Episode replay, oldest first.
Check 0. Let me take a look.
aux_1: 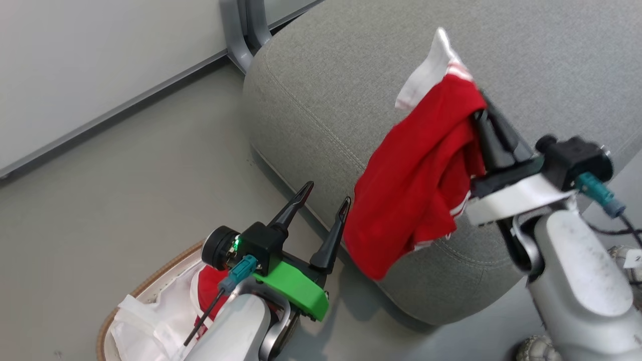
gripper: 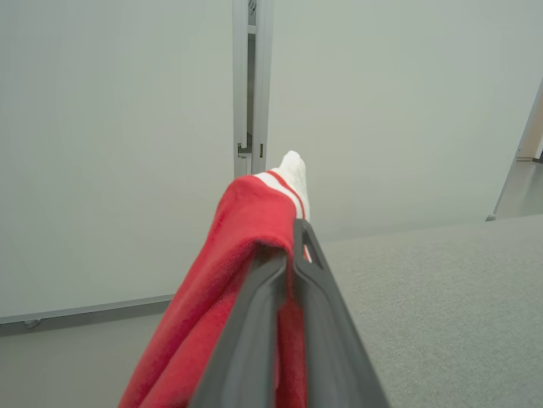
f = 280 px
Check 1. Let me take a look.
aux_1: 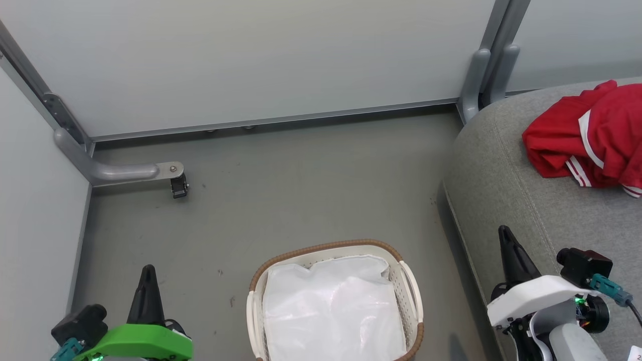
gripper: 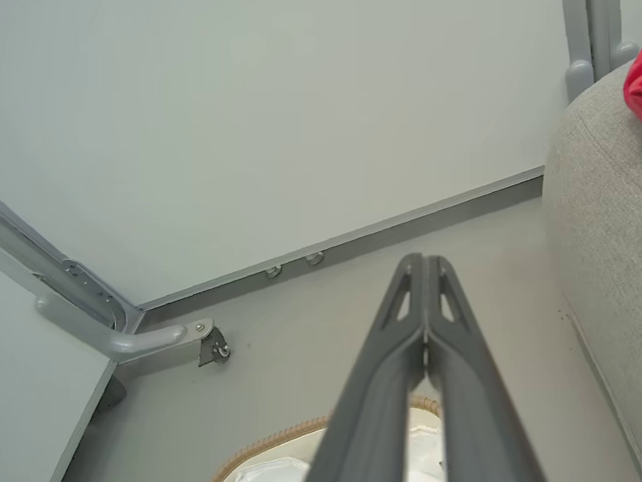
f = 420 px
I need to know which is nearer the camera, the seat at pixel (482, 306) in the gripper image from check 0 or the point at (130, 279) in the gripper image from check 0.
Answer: The seat at pixel (482, 306) in the gripper image from check 0 is closest.
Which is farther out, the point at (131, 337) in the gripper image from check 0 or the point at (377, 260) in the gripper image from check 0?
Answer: The point at (131, 337) in the gripper image from check 0 is the farther one.
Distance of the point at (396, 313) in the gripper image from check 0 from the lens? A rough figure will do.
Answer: Estimated at 343 millimeters.
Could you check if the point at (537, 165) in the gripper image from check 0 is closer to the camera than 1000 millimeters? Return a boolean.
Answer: False
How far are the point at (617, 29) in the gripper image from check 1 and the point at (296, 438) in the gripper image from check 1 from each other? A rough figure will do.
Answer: Around 694 millimeters.
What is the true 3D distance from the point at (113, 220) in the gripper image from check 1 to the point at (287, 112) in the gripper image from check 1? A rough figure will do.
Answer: About 410 millimeters.
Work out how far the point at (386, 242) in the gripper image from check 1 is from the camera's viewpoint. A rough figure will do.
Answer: Depth: 887 millimeters.
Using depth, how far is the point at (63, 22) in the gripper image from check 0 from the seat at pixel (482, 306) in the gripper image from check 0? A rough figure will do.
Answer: 843 millimeters or so.
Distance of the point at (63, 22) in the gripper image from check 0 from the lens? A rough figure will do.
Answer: 525 millimeters, roughly.
